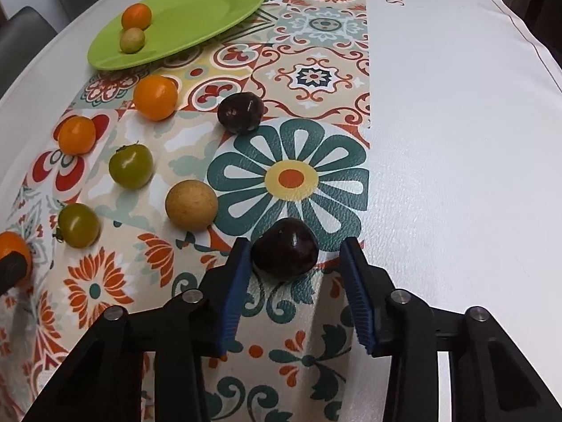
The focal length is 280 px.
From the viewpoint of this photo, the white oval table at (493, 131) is 17 cm away.
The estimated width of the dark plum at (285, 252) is 3 cm.
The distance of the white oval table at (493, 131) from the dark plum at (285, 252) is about 18 cm.
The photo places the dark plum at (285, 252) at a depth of 11 cm.
